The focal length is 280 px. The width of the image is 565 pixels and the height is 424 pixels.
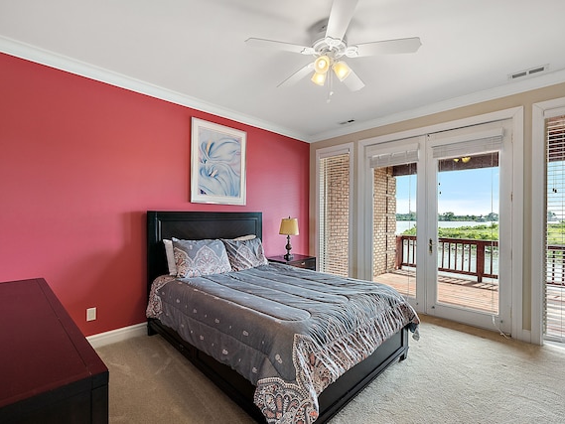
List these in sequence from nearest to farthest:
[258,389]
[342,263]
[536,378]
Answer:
[258,389], [536,378], [342,263]

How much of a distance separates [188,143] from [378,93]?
235cm

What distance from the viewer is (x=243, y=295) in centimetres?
227

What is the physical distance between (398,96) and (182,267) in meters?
3.13

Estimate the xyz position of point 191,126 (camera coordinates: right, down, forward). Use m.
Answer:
(-1.13, -1.05, 3.48)

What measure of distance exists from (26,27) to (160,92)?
3.88 feet

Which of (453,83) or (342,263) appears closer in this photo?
(453,83)

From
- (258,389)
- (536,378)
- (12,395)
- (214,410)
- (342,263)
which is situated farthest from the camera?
(342,263)

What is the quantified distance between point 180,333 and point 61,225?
1.47 meters

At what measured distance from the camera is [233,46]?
94.0 inches

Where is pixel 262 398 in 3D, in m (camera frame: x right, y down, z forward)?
(-0.11, 1.05, 1.58)

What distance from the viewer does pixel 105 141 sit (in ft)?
9.33

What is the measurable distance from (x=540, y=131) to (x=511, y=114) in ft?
1.07

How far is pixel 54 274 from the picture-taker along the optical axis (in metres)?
2.55

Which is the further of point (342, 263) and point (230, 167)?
point (342, 263)

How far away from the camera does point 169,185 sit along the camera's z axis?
10.9 ft

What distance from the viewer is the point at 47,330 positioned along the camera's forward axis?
0.99m

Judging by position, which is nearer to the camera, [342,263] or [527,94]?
[527,94]

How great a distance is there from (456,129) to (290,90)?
82.2 inches

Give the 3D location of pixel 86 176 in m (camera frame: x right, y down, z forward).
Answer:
(-1.89, -0.35, 2.73)

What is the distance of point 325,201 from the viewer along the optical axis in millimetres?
4961

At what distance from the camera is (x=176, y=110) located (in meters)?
3.36

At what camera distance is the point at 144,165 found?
3116 mm
